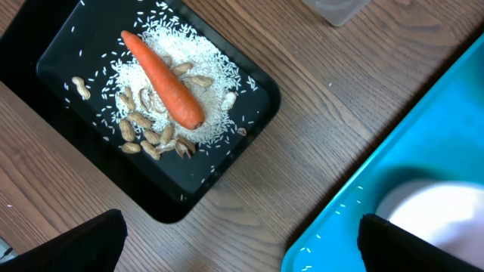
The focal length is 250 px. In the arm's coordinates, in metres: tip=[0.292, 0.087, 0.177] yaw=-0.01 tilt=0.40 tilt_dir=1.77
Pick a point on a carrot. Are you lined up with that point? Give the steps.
Carrot: at (184, 108)
Going straight down, the gripper lands at: (256, 156)
Error right in the image ≈ -0.069 m
Error up in the image ≈ 0.051 m
Image right, in the arm's axes = (cos(yaw), sin(yaw)) = (cos(-0.01), sin(-0.01)) = (1.000, -0.010)
Image up, in the arm's axes = (-sin(yaw), cos(yaw)) = (0.010, 1.000)
Move = error right × image right + error up × image up = -0.069 × (1.000, -0.010) + 0.051 × (0.010, 1.000) = (-0.068, 0.052) m
Goal = tip + move = (0.292, 0.087) + (-0.068, 0.052) = (0.224, 0.139) m
Length of the move = √((-0.068)² + 0.052²) = 0.086 m
Lined up (within 0.02 m)? 0.086 ≥ 0.02, so no
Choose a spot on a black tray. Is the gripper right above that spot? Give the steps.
Black tray: at (41, 61)
Going straight down, the gripper lands at: (256, 156)
Error right in the image ≈ -0.256 m
Error up in the image ≈ 0.108 m
Image right, in the arm's axes = (cos(yaw), sin(yaw)) = (cos(-0.01), sin(-0.01)) = (1.000, -0.010)
Image up, in the arm's axes = (-sin(yaw), cos(yaw)) = (0.010, 1.000)
Move = error right × image right + error up × image up = -0.256 × (1.000, -0.010) + 0.108 × (0.010, 1.000) = (-0.255, 0.111) m
Goal = tip + move = (0.292, 0.087) + (-0.255, 0.111) = (0.037, 0.198) m
Length of the move = √((-0.255)² + 0.111²) = 0.278 m
Lined up (within 0.02 m)? 0.278 ≥ 0.02, so no
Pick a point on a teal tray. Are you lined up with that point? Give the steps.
Teal tray: at (431, 149)
Going straight down, the gripper lands at: (256, 156)
Error right in the image ≈ 0.181 m
Error up in the image ≈ 0.013 m
Image right, in the arm's axes = (cos(yaw), sin(yaw)) = (cos(-0.01), sin(-0.01)) = (1.000, -0.010)
Image up, in the arm's axes = (-sin(yaw), cos(yaw)) = (0.010, 1.000)
Move = error right × image right + error up × image up = 0.181 × (1.000, -0.010) + 0.013 × (0.010, 1.000) = (0.181, 0.011) m
Goal = tip + move = (0.292, 0.087) + (0.181, 0.011) = (0.473, 0.098) m
Length of the move = √(0.181² + 0.011²) = 0.181 m
Lined up (within 0.02 m)? 0.181 ≥ 0.02, so no
